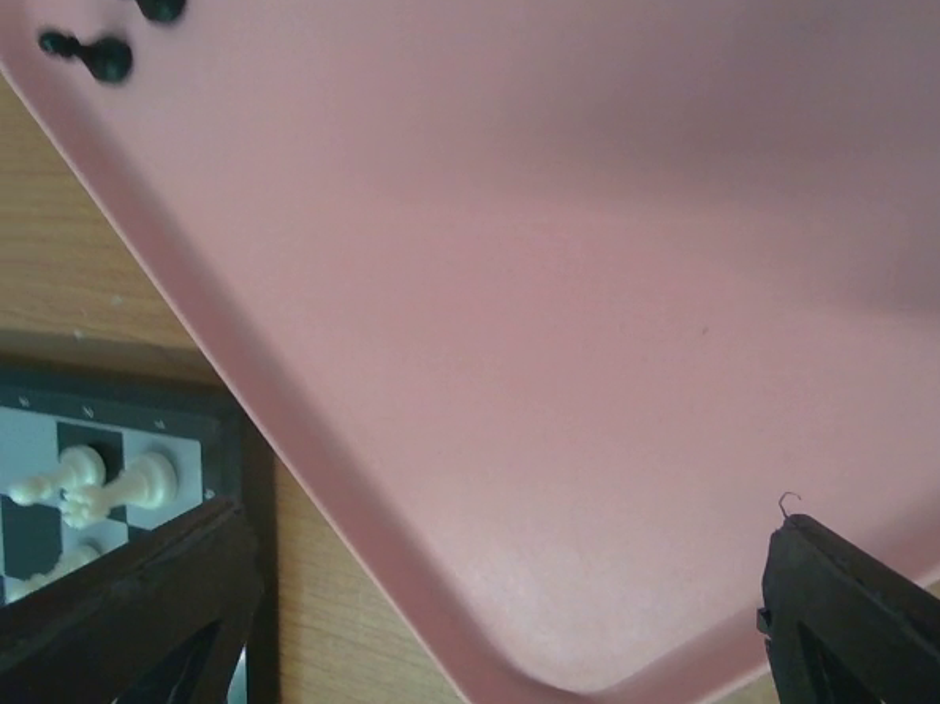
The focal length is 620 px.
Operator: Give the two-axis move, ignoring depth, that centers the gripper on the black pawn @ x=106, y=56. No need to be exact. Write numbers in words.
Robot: left: thirteen centimetres; up: six centimetres
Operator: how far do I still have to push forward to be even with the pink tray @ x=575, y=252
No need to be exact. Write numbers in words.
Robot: eight centimetres
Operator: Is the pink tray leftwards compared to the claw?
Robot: no
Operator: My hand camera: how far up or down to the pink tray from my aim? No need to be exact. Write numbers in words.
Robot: up: two centimetres
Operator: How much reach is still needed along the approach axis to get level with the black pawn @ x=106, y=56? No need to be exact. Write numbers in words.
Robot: fourteen centimetres
